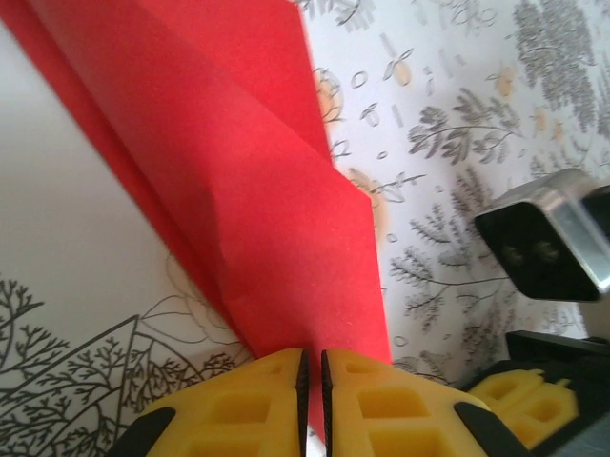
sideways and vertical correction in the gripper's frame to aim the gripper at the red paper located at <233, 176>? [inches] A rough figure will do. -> It's 1 inch to the left and 2 inches up in the gripper's frame.
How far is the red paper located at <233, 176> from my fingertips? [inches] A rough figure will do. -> 2 inches from the fingertips.
